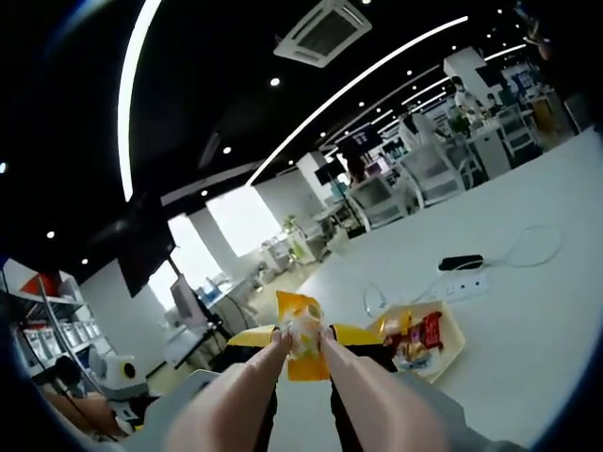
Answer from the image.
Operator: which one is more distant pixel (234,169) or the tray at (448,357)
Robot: Pixel (234,169) is the farther one.
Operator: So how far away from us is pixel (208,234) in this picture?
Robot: Somewhere near 4.67 metres.
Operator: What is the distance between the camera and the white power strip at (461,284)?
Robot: I'd say 0.31 metres.
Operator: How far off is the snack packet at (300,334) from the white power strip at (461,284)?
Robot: Somewhere around 0.38 metres.
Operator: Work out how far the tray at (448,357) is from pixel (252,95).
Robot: About 3.56 metres.
